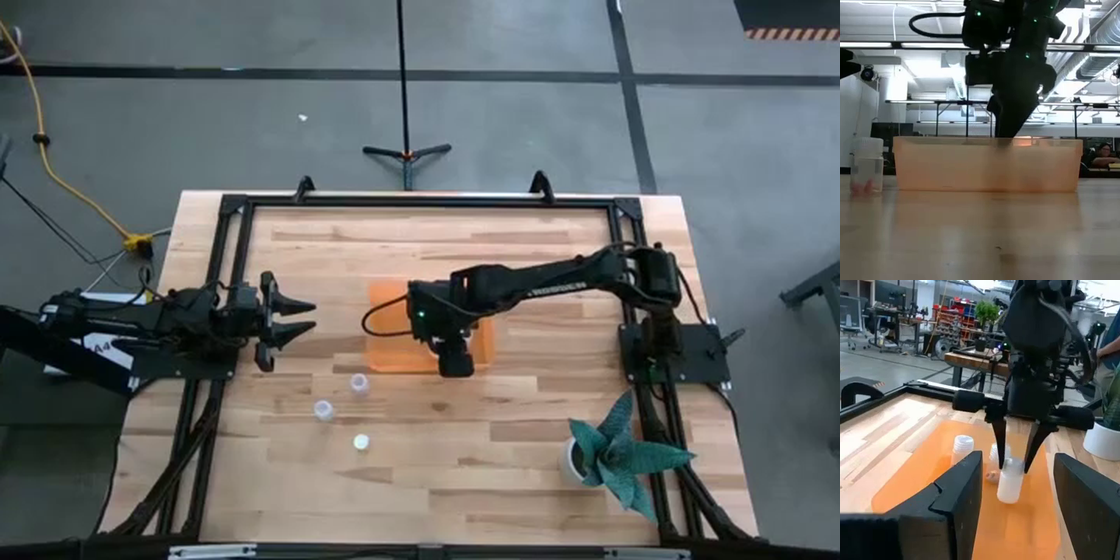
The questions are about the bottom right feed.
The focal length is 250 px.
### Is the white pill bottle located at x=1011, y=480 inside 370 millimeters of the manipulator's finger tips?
Yes.

